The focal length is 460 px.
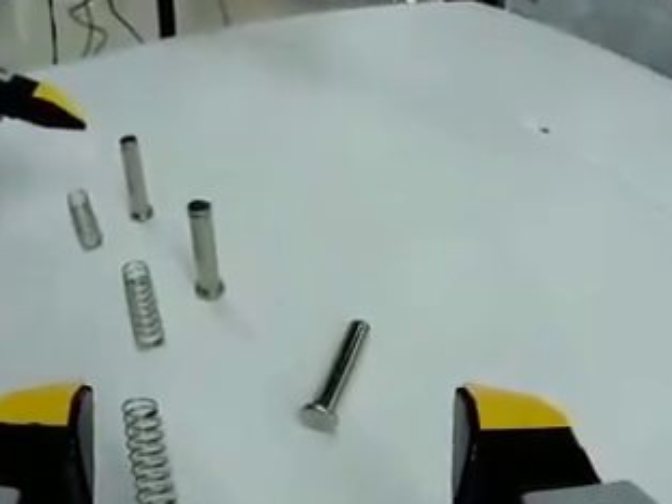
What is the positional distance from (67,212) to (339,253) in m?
0.19

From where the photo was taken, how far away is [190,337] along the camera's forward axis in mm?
221

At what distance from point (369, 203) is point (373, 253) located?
5.2 cm

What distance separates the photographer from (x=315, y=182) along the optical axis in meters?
0.34

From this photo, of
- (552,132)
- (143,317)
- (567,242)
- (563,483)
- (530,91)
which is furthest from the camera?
(530,91)

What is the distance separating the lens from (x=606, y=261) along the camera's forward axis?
0.969ft

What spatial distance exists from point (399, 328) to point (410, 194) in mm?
128

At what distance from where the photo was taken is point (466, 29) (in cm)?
77.6

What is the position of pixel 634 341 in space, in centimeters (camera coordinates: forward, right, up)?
(23.9, 19.0, -6.1)

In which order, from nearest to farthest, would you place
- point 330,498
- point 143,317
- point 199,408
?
point 330,498, point 199,408, point 143,317

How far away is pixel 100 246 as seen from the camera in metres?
0.26

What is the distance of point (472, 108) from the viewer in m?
0.48

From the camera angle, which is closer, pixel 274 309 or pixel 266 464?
pixel 266 464

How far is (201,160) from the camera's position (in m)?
0.35

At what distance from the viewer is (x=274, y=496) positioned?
0.543 feet

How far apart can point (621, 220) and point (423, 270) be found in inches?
8.11

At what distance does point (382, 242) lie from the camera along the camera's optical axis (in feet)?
0.96

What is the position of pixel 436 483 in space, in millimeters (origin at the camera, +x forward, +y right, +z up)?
(175, 46, -99)

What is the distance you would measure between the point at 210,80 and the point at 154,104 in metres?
0.08

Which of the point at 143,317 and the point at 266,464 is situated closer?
the point at 266,464

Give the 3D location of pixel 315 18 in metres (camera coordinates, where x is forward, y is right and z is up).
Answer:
(0.726, -0.025, 0.407)

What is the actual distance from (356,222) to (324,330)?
0.310ft

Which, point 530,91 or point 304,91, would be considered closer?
point 304,91
